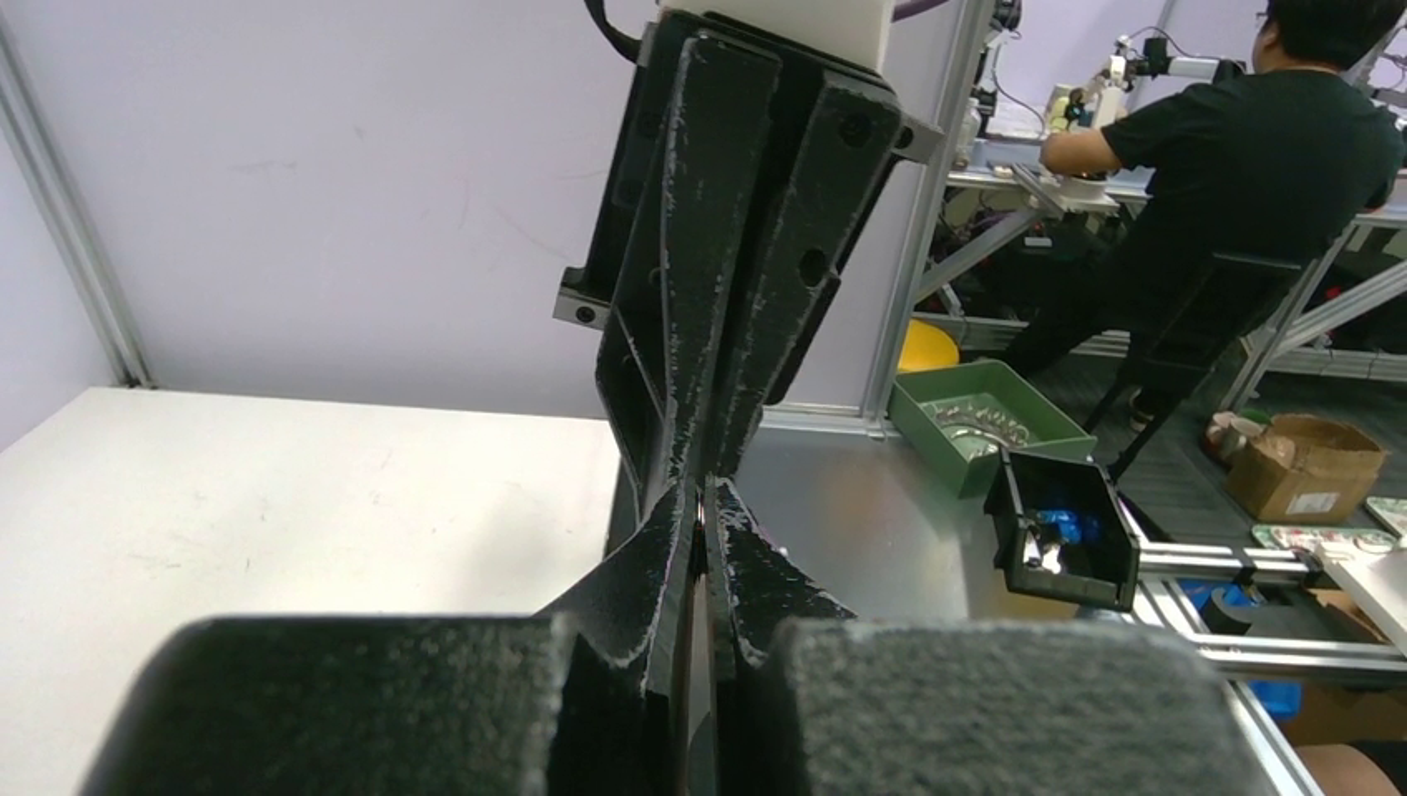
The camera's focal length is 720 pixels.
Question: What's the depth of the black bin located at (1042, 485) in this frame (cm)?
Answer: It's roughly 85.2 cm from the lens.

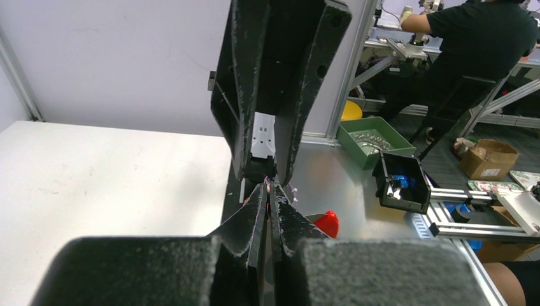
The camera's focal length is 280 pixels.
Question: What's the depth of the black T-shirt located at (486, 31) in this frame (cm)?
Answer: It's roughly 139.8 cm from the lens.

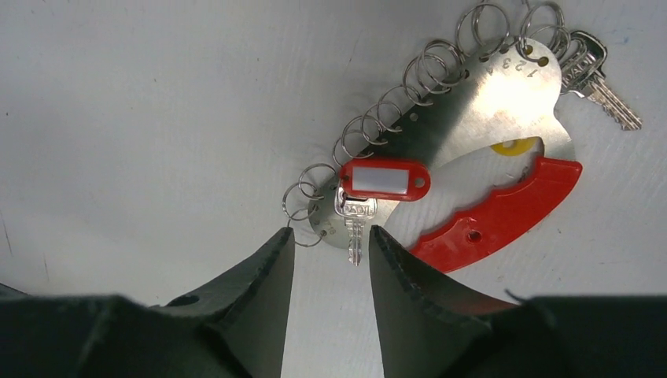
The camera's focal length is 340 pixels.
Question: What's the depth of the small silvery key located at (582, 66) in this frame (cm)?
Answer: It's roughly 14.9 cm from the lens.

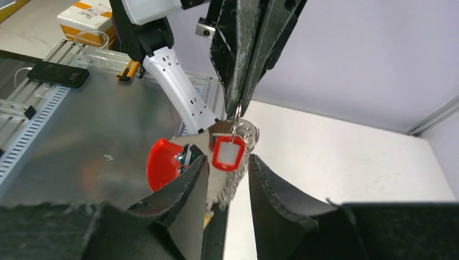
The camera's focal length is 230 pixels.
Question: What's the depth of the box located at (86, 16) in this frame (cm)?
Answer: It's roughly 104.9 cm from the lens.

